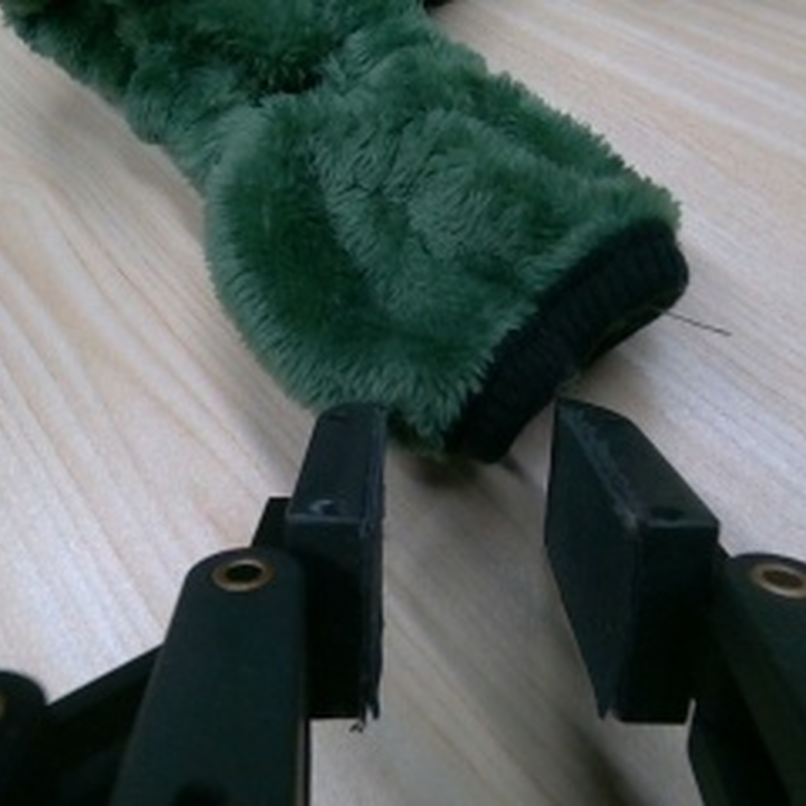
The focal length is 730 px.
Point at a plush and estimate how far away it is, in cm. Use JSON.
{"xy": [441, 243], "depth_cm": 11.6}
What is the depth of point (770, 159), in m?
0.14
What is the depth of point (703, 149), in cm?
14.3
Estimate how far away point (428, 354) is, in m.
0.11
